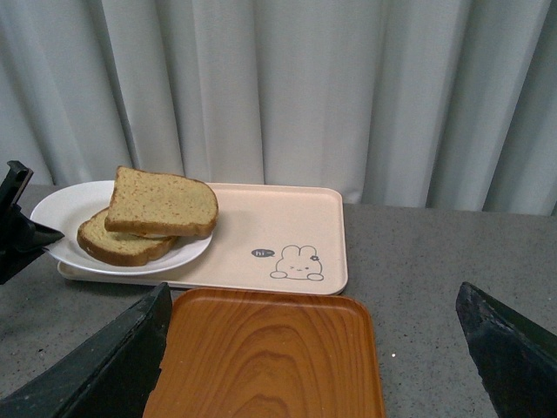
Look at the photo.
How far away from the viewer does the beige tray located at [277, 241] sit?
Its depth is about 51.8 cm.
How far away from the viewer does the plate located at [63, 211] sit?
Its depth is about 49.6 cm.
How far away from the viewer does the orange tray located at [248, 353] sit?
Its depth is about 35.3 cm.
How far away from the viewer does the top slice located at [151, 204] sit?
Its depth is about 45.8 cm.
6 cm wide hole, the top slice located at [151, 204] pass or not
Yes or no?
No
